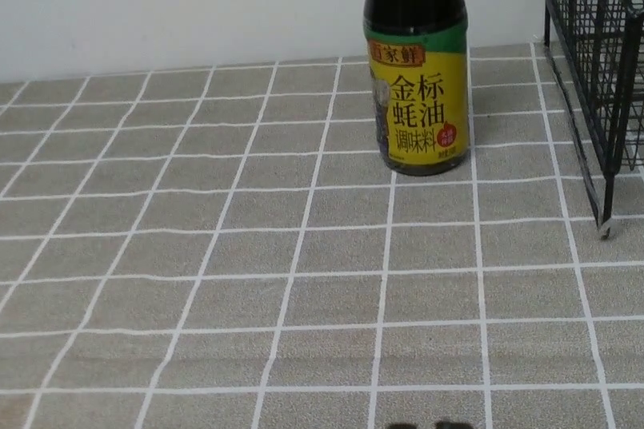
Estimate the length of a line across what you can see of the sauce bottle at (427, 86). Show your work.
True size ≈ 5.4 cm
Edge pixels: (372, 88), (467, 86)
Size in pixels = √((467 − 372)² + (88 − 86)²) = 95 px
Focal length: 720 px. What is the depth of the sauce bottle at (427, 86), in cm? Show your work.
Depth = focal length × true size ÷ size in pixels = 720 × 5.4 ÷ 95 = 40.9 cm
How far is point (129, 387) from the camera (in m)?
0.323
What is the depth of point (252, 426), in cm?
30.4
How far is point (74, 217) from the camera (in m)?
0.422
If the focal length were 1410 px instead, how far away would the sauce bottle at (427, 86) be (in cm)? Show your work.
Depth = focal length × true size ÷ size in pixels = 1410 × 5.4 ÷ 95 = 80.1 cm
